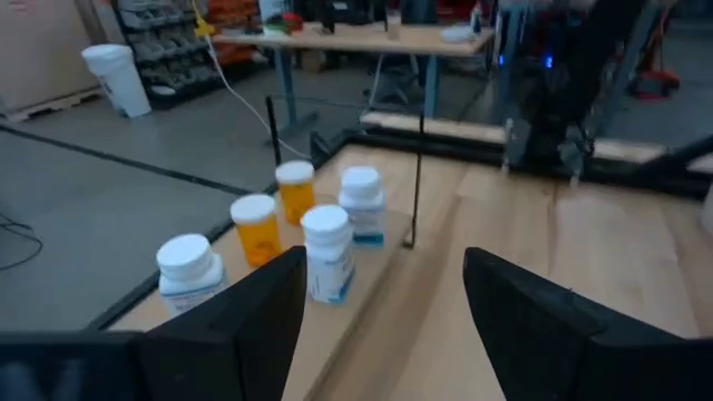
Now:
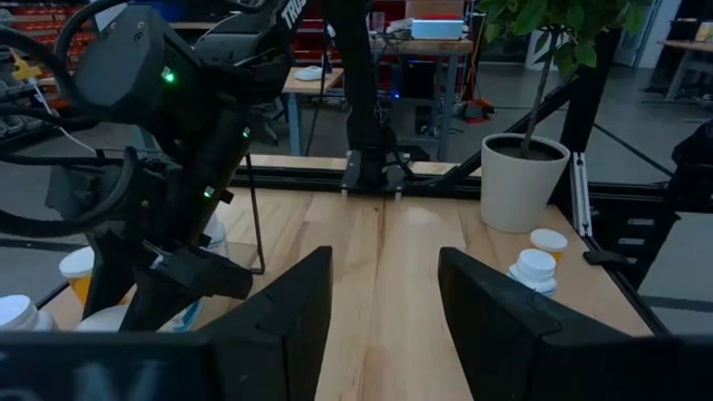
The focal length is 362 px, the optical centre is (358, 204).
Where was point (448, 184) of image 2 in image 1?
[651, 175]
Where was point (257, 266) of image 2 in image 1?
[409, 239]
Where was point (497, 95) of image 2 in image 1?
[687, 66]
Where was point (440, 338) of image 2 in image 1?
hidden
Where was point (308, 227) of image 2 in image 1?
[461, 203]
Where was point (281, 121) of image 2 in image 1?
[414, 86]
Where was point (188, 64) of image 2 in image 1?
out of view
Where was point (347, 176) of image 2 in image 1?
[509, 150]
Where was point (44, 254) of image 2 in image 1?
[204, 189]
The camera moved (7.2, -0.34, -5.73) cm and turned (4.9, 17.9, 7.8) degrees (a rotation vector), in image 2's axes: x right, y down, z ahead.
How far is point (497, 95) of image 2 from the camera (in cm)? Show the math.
Match in image 1: (687, 66)
Lens distortion: small
With the camera's turn undone = (687, 66) rotated by (-4.9, -17.9, -7.8) degrees = (502, 94)
Shift in x = 502 − 497 = 5 px, too small to triangulate
Depth ≈ 493.3 cm
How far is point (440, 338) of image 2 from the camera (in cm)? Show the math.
Match in image 1: hidden, so can't triangulate
Depth ≈ 42.3 cm
